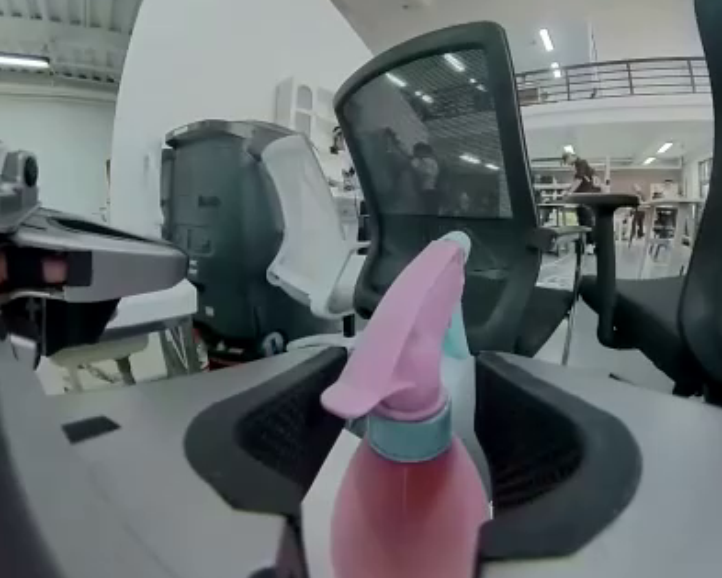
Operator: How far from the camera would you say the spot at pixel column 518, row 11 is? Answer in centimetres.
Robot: About 264.7 centimetres.
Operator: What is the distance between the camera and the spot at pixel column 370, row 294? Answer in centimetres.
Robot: Approximately 71.5 centimetres.
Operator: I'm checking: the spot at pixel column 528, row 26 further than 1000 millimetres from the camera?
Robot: Yes
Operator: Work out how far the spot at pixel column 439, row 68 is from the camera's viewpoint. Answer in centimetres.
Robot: I'd estimate 34.6 centimetres.
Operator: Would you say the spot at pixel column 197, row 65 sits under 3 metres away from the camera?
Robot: Yes
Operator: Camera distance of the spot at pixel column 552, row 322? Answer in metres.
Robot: 0.555 metres, roughly.
